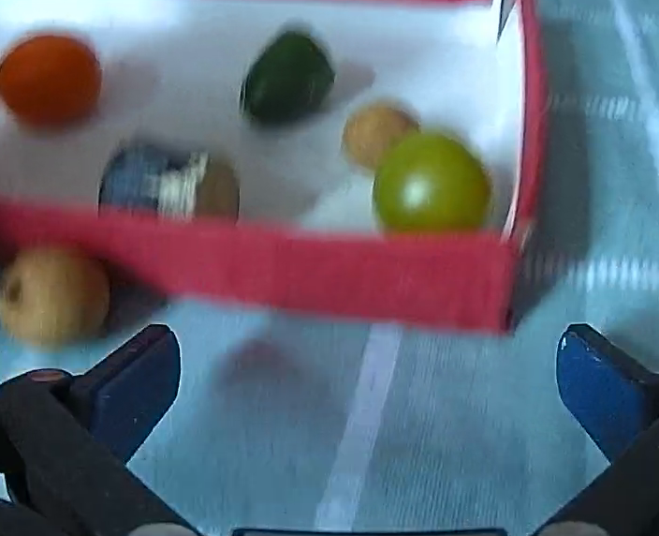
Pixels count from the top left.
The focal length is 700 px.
The depth at point [622, 86] is 0.28 m.
From the viewpoint of this photo, point [549, 254] is 0.20 m away.
Checking point [601, 246] against point [522, 434], the one with less depth is point [522, 434].
Point [407, 45] has a depth from the camera of 0.30 m.
The estimated depth of point [521, 394] from the camera is 0.17 m.
The image puts point [446, 158] at a depth of 0.19 m.
The distance from point [549, 254] to point [446, 158] is 0.05 m.
